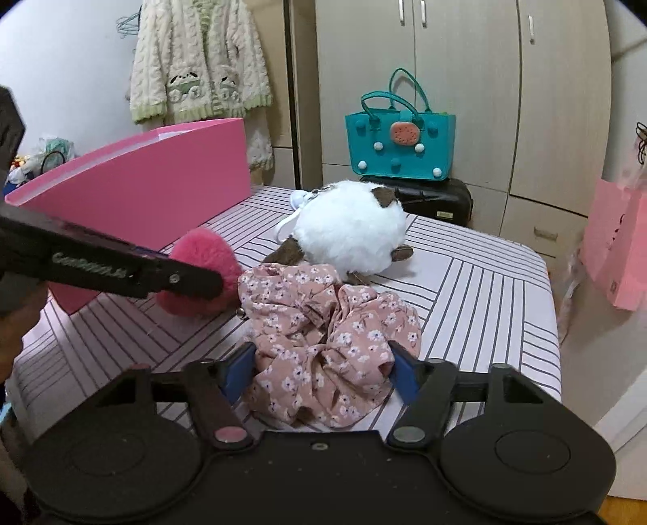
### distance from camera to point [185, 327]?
~18.8 centimeters

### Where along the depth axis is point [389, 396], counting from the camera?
~13.2 centimeters

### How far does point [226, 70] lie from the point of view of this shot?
~91.6 centimeters

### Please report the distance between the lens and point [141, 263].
~11.4 centimeters

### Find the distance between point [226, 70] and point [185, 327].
~115.0 centimeters

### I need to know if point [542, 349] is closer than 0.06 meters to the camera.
Nope

